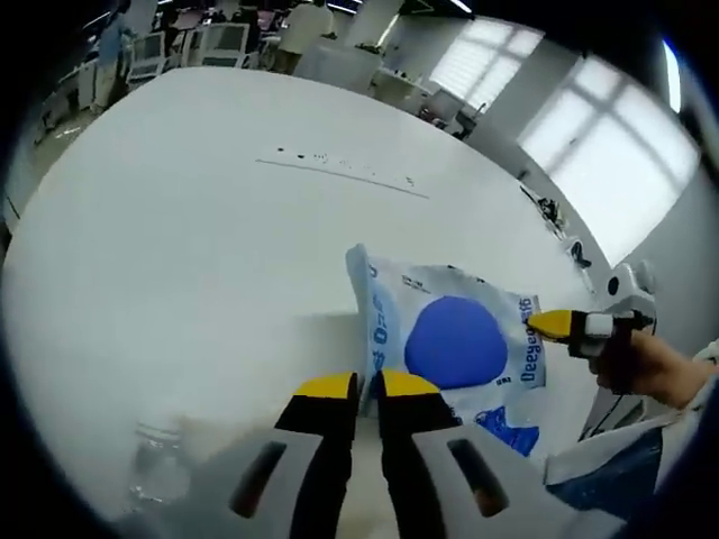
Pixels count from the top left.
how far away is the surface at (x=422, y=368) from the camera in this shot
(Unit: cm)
13.7 cm.
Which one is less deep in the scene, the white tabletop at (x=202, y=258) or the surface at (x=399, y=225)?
The white tabletop at (x=202, y=258).
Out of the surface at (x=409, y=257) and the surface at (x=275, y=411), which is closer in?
The surface at (x=275, y=411).
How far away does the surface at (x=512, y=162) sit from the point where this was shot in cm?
151.0 cm.
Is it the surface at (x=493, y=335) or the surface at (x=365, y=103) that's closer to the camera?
The surface at (x=493, y=335).
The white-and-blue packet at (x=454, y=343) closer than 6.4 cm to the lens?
Nope.
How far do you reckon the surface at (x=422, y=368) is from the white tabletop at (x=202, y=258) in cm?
19.5 cm.
